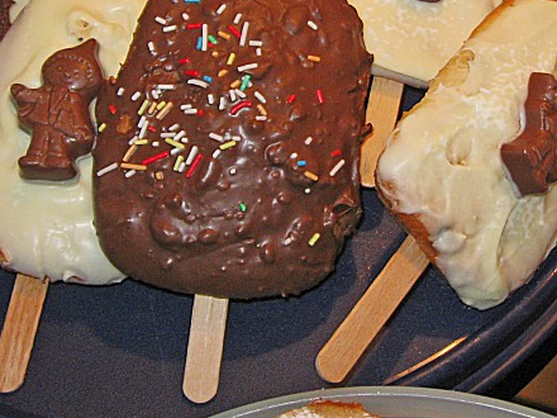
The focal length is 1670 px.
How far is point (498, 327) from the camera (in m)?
0.498
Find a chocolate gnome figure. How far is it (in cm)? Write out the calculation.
Location: (60, 112)
Edge pixels: (42, 179), (80, 43)
Size in pixels = sqrt((80 - 42)^2 + (179 - 43)^2) = 141 px
Real size: about 4.1 cm
Distance = focal length * real size / size in pixels = 1670 * 4.1 / 141 = 48.6 cm
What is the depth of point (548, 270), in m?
0.508
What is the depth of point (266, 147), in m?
0.481
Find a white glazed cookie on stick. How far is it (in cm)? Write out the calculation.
Location: (474, 139)
Edge pixels: (446, 279), (555, 3)
Size in pixels = sqrt((555 - 446)^2 + (279 - 3)^2) = 297 px
Real size: about 8.7 cm
Distance = focal length * real size / size in pixels = 1670 * 8.7 / 297 = 48.9 cm
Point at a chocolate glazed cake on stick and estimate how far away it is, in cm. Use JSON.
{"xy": [234, 138], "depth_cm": 48.2}
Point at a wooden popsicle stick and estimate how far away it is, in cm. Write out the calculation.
Location: (371, 312)
Edge pixels: (323, 378), (419, 247)
Size in pixels = sqrt((419 - 323)^2 + (378 - 247)^2) = 162 px
Real size: about 4.8 cm
Distance = focal length * real size / size in pixels = 1670 * 4.8 / 162 = 49.5 cm
